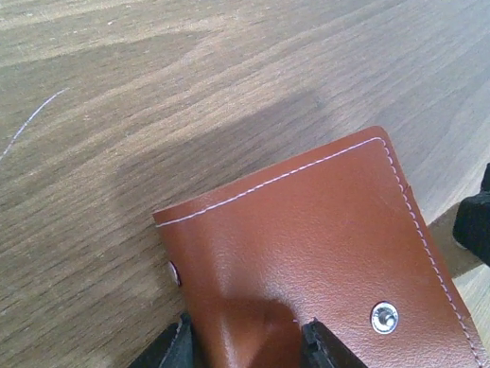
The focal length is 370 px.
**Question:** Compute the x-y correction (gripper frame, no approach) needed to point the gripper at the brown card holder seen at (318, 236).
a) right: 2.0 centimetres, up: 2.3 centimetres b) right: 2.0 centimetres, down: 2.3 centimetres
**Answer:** a

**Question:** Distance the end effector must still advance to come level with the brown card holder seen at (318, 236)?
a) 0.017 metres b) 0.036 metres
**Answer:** a

